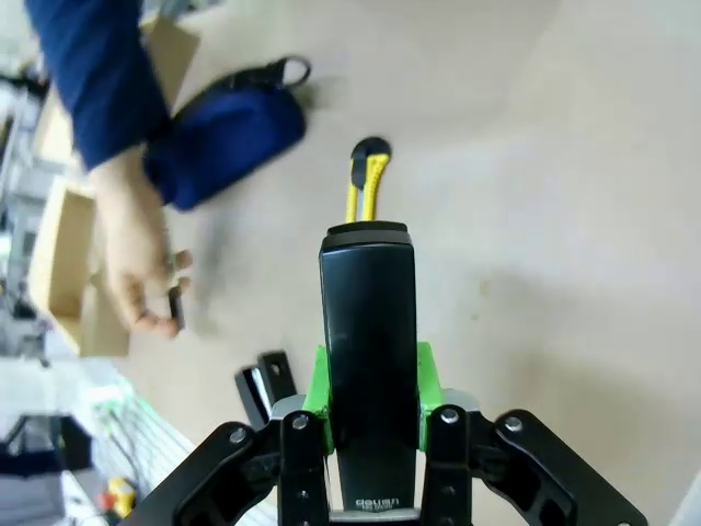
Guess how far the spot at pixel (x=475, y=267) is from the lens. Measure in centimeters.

Roughly 29.4 centimeters.

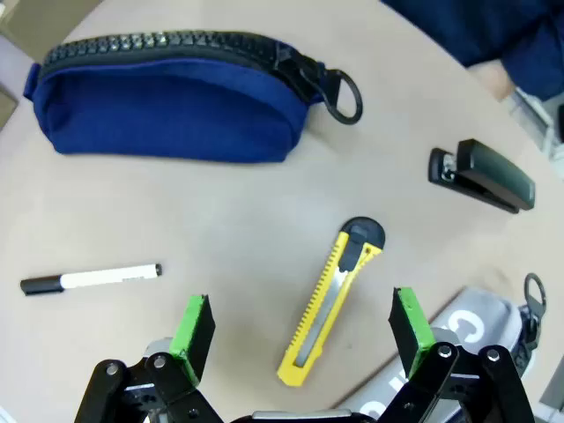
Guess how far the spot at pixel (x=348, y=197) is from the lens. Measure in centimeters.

Roughly 25.7 centimeters.

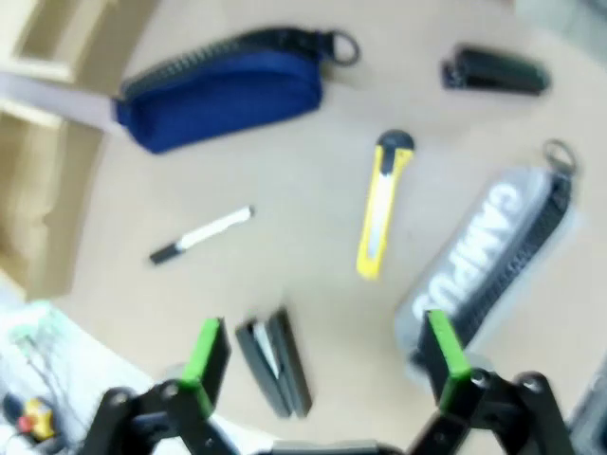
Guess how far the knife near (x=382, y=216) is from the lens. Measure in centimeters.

Roughly 33.2 centimeters.

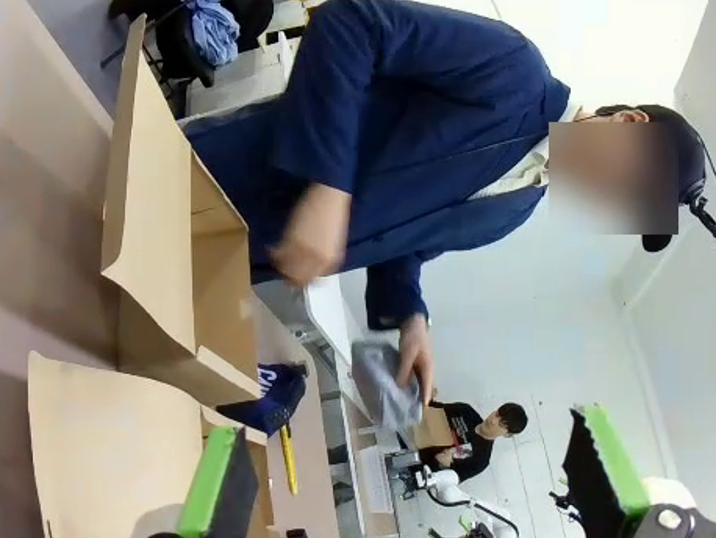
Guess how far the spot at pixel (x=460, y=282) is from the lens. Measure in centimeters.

Roughly 407.3 centimeters.

